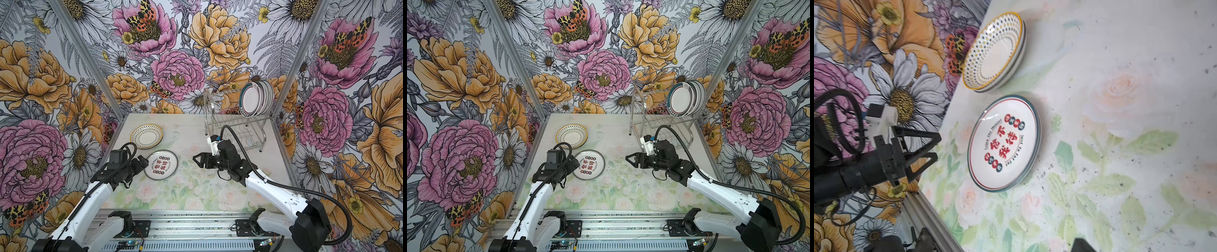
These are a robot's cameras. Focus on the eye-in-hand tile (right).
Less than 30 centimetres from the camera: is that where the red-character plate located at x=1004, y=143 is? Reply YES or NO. NO
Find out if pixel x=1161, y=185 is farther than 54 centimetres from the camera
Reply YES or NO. NO
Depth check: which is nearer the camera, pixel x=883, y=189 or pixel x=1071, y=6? pixel x=1071, y=6
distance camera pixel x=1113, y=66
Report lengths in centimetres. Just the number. 31.7
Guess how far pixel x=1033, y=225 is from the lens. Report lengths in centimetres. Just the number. 29.7
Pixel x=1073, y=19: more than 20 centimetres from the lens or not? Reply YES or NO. YES
